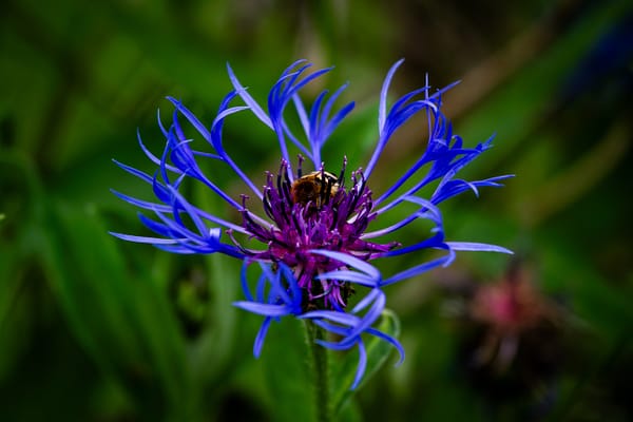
1. 4 centimeters: is the blue cornflower located at [309, 206] wider than that? True or false?
true
